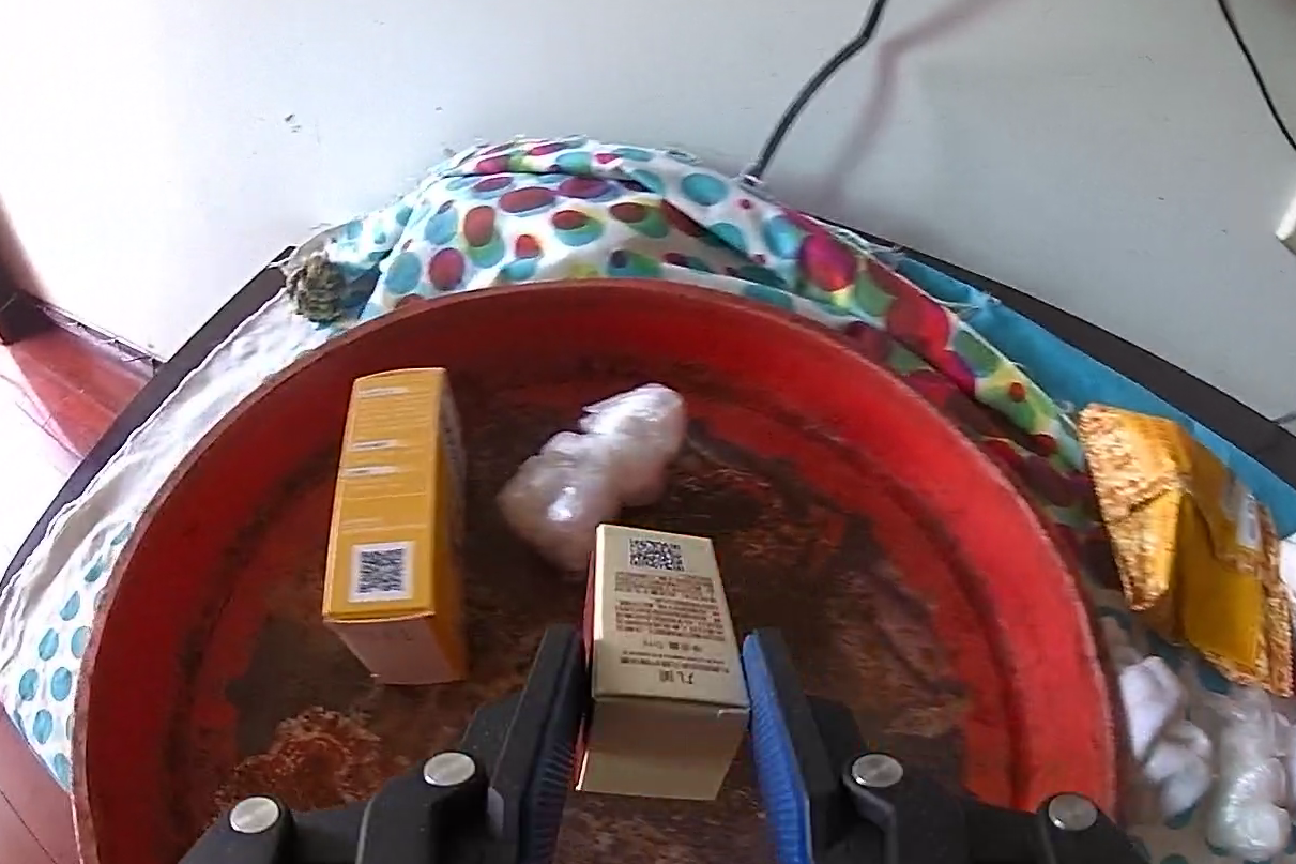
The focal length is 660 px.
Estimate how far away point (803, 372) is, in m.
0.256
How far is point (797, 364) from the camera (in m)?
0.255
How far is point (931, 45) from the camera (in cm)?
27.4
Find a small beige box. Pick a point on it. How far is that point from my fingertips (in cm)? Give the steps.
Where the fingertips would meet: pixel (659, 640), depth ≈ 13.1 cm
Small beige box: pixel (669, 717), depth ≈ 11.1 cm
Forward = object depth − fingertip depth = 11.1 − 13.1 = -2.0 cm
Right of the fingertips ≈ 0.2 cm
Down from the fingertips ≈ 0.9 cm
Straight-line distance = √(forward² + right² + down²) = √((-2.0)² + 0.2² + 0.9²) = 2.2 cm
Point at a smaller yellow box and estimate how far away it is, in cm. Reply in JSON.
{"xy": [395, 577], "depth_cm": 15.6}
